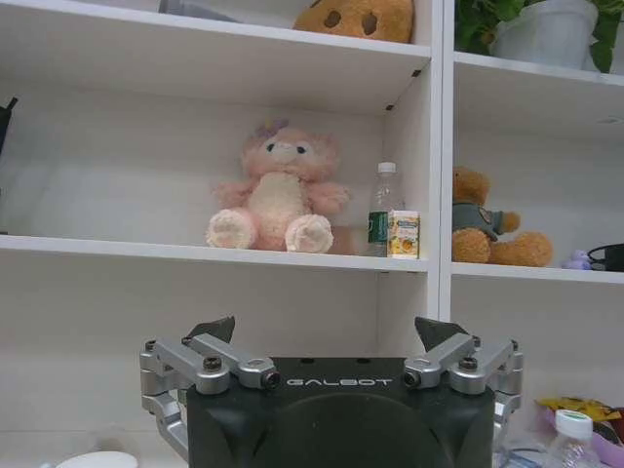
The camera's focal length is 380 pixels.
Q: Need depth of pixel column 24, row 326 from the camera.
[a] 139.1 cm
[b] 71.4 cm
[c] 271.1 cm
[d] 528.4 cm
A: [b] 71.4 cm
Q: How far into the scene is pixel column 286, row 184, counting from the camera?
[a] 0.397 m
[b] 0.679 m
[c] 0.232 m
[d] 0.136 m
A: [b] 0.679 m
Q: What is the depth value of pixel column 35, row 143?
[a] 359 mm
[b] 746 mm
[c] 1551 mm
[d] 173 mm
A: [b] 746 mm
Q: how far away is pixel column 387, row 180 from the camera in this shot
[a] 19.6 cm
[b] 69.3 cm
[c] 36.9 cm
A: [b] 69.3 cm
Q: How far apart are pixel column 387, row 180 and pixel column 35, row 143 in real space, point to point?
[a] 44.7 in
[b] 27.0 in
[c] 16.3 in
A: [b] 27.0 in
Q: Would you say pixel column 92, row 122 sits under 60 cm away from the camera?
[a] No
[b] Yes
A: [a] No
